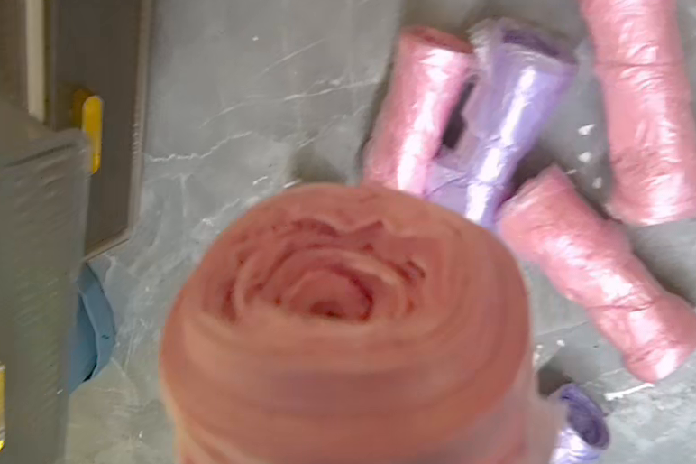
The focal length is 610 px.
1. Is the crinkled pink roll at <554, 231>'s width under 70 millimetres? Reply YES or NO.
YES.
